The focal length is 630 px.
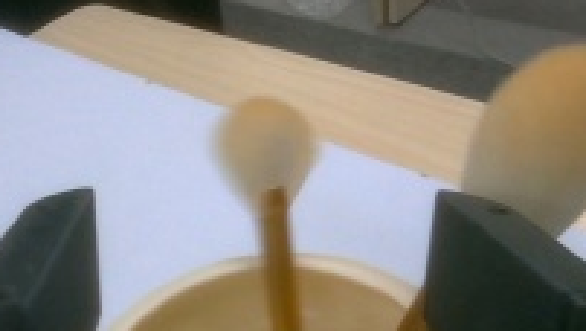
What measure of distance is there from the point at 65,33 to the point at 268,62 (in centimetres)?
19.4

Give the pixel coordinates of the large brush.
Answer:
(549,117)

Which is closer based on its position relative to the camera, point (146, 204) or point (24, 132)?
point (146, 204)

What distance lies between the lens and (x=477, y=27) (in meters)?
1.75

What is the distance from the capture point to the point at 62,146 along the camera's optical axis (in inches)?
14.68

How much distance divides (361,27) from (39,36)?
4.437 feet

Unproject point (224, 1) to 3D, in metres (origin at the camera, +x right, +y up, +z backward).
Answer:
(-0.222, 0.520, -2.016)

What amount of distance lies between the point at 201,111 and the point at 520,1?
164.2 centimetres

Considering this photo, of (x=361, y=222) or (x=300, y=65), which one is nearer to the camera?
(x=361, y=222)

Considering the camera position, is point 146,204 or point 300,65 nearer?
point 146,204

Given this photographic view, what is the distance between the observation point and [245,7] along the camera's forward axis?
197.5cm

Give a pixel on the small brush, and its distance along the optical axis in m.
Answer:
[268,155], 0.144 m

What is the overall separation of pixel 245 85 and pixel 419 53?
129.9 cm

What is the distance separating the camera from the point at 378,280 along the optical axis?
15.1cm

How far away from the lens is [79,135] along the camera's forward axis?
380 mm

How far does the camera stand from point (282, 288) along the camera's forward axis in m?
0.15

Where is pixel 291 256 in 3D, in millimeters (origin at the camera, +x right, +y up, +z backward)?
(-1, -22, -149)

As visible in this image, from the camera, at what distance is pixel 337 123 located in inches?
15.65

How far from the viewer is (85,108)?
1.321 ft
